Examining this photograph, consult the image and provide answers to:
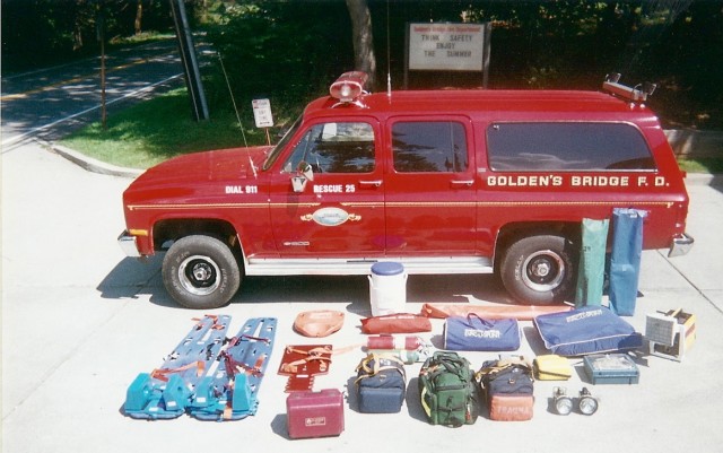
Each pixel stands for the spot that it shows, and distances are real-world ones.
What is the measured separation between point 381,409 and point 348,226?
2.29 metres

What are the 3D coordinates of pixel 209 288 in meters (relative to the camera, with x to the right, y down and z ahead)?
(-1.67, 0.68, 7.98)

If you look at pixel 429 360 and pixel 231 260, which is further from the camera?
pixel 231 260

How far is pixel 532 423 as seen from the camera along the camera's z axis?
580 centimetres

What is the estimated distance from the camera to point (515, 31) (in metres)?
17.6

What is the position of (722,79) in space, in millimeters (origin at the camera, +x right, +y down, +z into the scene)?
(8016, -3262, 16078)

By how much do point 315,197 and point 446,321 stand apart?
1864mm

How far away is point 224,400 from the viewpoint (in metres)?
6.02

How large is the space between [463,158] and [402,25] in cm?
1096

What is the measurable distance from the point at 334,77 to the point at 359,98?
1045cm

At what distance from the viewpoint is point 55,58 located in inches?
1293

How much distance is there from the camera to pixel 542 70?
16.9 m

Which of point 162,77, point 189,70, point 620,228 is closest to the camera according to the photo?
point 620,228

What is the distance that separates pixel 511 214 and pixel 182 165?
3780 millimetres

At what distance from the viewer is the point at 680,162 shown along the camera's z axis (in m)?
13.2

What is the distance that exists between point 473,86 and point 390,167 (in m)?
10.2

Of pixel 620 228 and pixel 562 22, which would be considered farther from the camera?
pixel 562 22

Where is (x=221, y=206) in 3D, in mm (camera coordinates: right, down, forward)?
(-1472, -215, 7637)

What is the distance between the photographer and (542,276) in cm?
787

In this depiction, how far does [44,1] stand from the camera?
106 feet

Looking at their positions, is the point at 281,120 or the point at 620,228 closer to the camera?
the point at 620,228

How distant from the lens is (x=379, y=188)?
755 cm

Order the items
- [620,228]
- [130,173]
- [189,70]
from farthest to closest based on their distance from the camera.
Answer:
[189,70] > [130,173] > [620,228]
